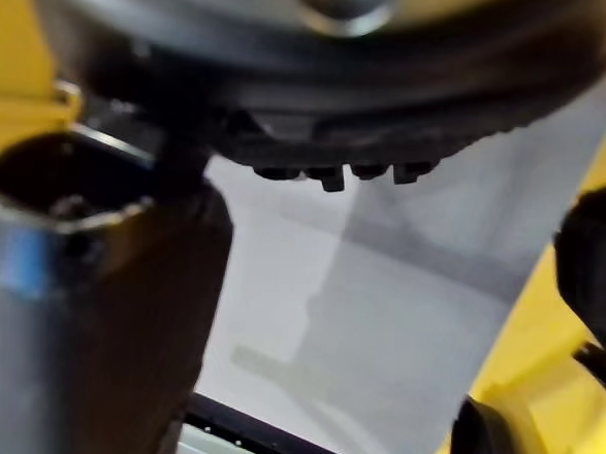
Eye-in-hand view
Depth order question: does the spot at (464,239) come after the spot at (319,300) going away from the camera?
no
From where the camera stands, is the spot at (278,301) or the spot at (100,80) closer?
the spot at (100,80)
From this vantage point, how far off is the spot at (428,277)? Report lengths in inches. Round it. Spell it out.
thirty inches
